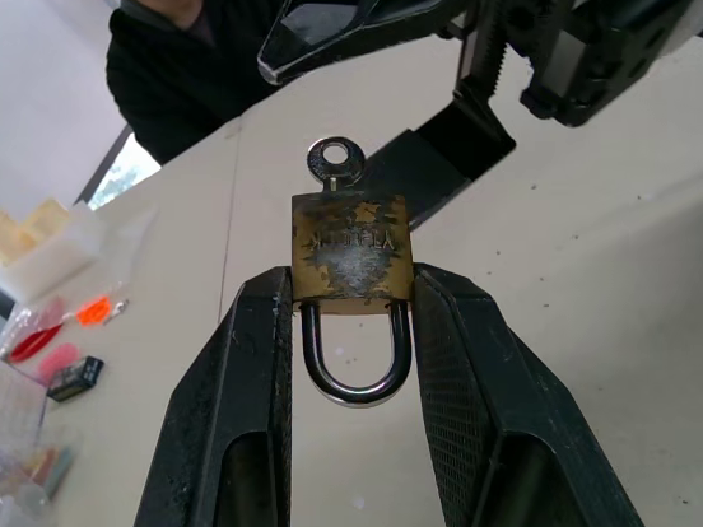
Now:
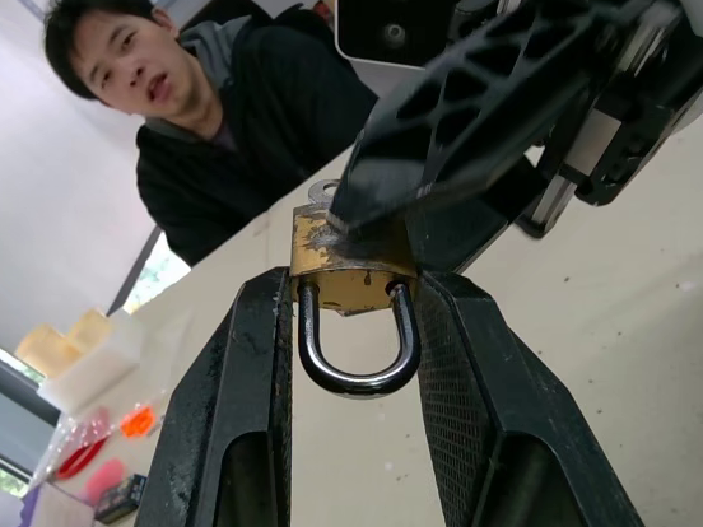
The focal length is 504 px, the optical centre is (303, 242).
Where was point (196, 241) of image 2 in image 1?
[164, 134]
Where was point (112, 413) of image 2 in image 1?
[68, 302]
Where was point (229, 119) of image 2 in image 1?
[209, 9]
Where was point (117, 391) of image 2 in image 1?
[75, 282]
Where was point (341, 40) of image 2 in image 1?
out of view
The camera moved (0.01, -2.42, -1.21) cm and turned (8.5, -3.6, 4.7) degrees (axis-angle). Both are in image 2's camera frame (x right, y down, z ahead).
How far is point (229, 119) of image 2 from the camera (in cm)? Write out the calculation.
In image 1: (209, 9)
Lens distortion: small
With the camera's turn undone = (209, 9) rotated by (-8.5, 3.6, -4.7) degrees = (231, 103)
Parallax in y = 103 - 119 = -16 px
Pixels from centre = 103 - 242 = -139 px
Depth = (focal length * move down - pixels from centre * move ahead) / parallax = (504 * (-2.42) - (-139) * (-1.21)) / (-16) = (-1219.68 - 168.19) / (-16) = -1387.87 / (-16) = 86.7 cm
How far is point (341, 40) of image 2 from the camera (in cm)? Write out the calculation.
In image 1: out of view, so can't triangulate
Estimated depth ≈ 16.4 cm
